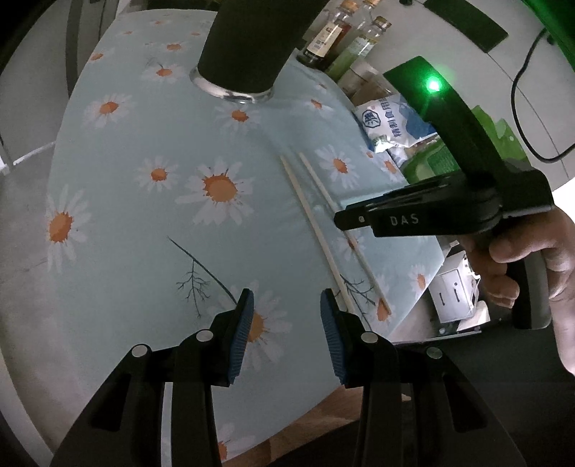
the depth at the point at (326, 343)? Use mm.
159 mm.
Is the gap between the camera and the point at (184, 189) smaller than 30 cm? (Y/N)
Y.
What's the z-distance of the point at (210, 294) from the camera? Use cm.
13.5 cm.
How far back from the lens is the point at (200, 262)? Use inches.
5.5 in.
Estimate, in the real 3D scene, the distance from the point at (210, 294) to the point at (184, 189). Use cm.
8.1 cm.
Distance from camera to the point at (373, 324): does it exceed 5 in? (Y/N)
Y.
